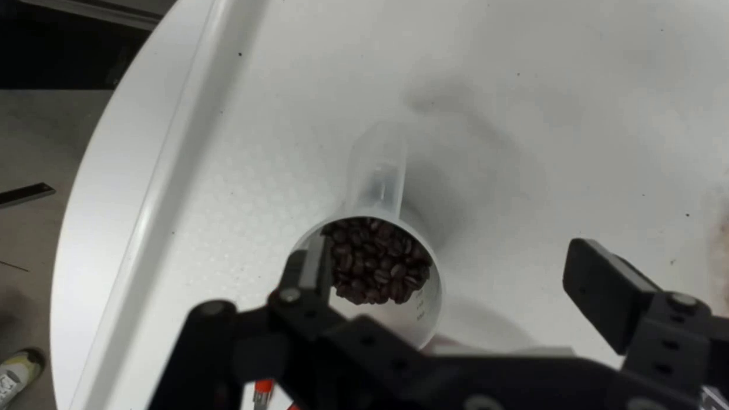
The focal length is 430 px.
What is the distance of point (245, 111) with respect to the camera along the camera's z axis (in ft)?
0.94

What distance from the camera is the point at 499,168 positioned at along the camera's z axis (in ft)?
0.91

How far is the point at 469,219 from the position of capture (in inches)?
11.27

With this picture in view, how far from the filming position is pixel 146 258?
309mm

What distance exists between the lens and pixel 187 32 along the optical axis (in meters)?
0.28

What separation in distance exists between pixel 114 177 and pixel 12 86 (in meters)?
0.26

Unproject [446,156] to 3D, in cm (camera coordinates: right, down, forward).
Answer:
(5.3, -3.1, 27.8)

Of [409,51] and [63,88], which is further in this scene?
[63,88]

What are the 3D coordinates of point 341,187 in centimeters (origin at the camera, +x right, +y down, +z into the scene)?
(-1.6, -1.2, 29.2)

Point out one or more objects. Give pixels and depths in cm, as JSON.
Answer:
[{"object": "cup", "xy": [415, 311], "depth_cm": 25.2}]

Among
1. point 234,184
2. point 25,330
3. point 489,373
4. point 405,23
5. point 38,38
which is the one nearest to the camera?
point 489,373

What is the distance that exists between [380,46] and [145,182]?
7.66 inches

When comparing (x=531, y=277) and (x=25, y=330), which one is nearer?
(x=531, y=277)

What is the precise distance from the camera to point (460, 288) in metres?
0.30

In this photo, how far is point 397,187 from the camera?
28.6cm

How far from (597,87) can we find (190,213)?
0.921 feet

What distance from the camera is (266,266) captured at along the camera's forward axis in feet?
1.03

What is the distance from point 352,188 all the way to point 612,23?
183 millimetres
